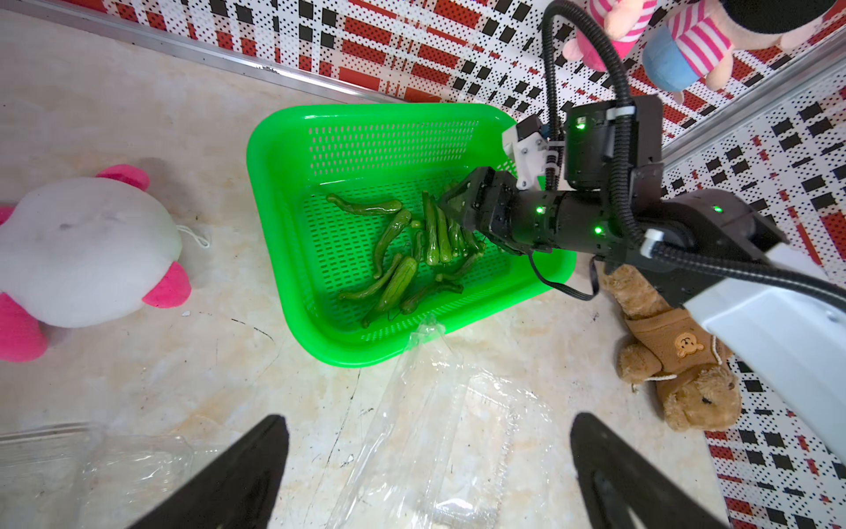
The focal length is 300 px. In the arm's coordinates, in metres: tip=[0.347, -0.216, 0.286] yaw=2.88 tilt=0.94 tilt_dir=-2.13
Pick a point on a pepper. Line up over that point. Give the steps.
Pepper: at (392, 206)
Spot straight below the gripper: (333, 408)
Error right in the image ≈ 0.046 m
Error up in the image ≈ 0.241 m
Image right, in the arm's axes = (cos(yaw), sin(yaw)) = (cos(2.88), sin(2.88)) = (-0.966, 0.259)
Image up, in the arm's axes = (-sin(yaw), cos(yaw)) = (-0.259, -0.966)
Move = error right × image right + error up × image up = 0.046 × (-0.966, 0.259) + 0.241 × (-0.259, -0.966) = (-0.107, -0.221) m
Target = tip + move = (0.347, -0.216) + (-0.107, -0.221) = (0.240, -0.437) m
Length of the move = √((-0.107)² + (-0.221)²) = 0.246 m
Lined up before moving (within 0.02 m)? 0.246 ≥ 0.02, so no
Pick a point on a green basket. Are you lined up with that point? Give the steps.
Green basket: at (371, 153)
Spot straight below the gripper: (333, 408)
Error right in the image ≈ 0.006 m
Error up in the image ≈ 0.297 m
Image right, in the arm's axes = (cos(yaw), sin(yaw)) = (cos(2.88), sin(2.88)) = (-0.966, 0.259)
Image up, in the arm's axes = (-sin(yaw), cos(yaw)) = (-0.259, -0.966)
Move = error right × image right + error up × image up = 0.006 × (-0.966, 0.259) + 0.297 × (-0.259, -0.966) = (-0.083, -0.285) m
Target = tip + move = (0.347, -0.216) + (-0.083, -0.285) = (0.264, -0.501) m
Length of the move = √((-0.083)² + (-0.285)²) = 0.297 m
Lined up (within 0.02 m)? 0.297 ≥ 0.02, so no
